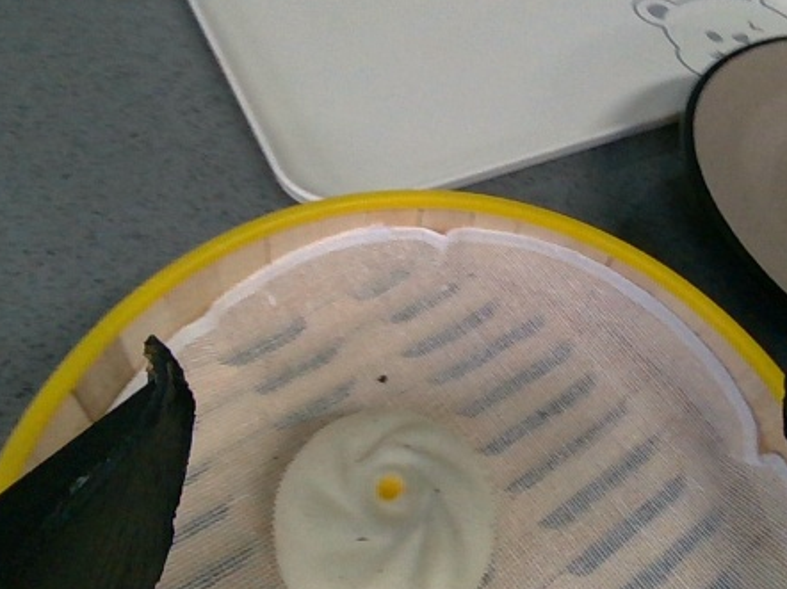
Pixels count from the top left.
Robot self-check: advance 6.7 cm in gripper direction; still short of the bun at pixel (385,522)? No
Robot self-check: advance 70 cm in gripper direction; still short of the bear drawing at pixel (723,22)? No
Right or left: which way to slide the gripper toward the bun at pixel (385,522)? Left
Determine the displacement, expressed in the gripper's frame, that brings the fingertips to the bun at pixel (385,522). Left 1.7 cm, down 7.5 cm, forward 3.9 cm
